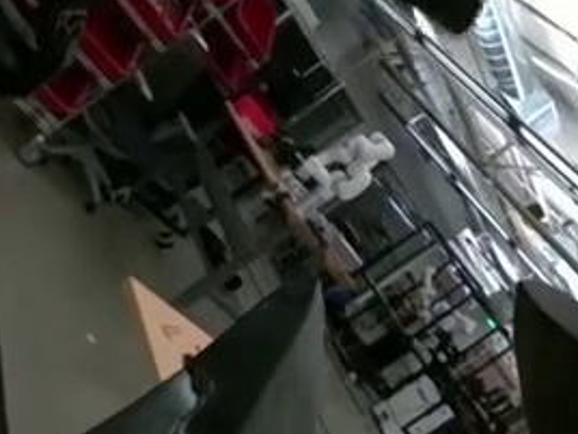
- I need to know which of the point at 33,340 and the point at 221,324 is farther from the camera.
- The point at 221,324
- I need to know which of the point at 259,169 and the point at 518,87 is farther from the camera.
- The point at 518,87
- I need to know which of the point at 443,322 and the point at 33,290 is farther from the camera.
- The point at 443,322
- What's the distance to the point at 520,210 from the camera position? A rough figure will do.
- Approx. 5.1 metres
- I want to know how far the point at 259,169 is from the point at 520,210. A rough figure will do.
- Approx. 2.4 metres
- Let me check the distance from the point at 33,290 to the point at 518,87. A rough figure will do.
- Approx. 3.6 metres
